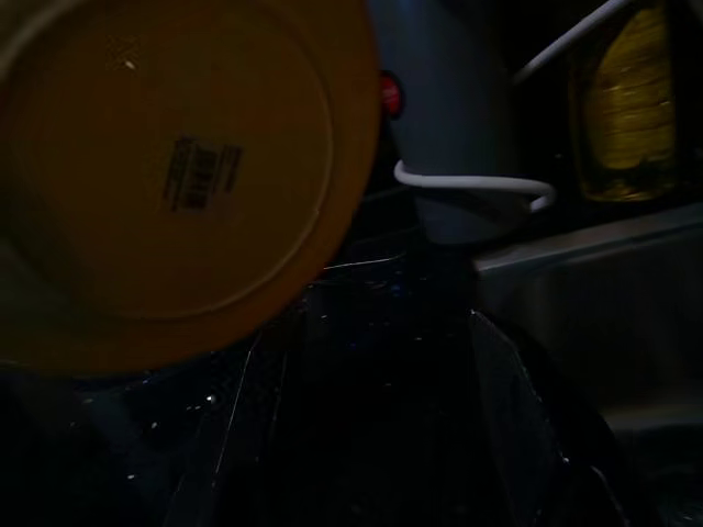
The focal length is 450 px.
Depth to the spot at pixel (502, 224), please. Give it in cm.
40.8
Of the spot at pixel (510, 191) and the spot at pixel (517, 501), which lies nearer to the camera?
spot at pixel (517, 501)
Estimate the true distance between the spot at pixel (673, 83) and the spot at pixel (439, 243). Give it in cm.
23.2
